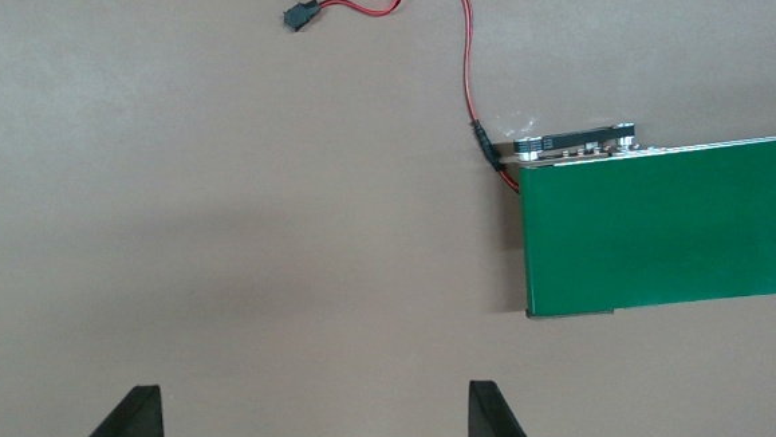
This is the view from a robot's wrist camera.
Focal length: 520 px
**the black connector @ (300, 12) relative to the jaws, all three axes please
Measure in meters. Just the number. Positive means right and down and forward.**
[-0.042, -0.219, 0.383]

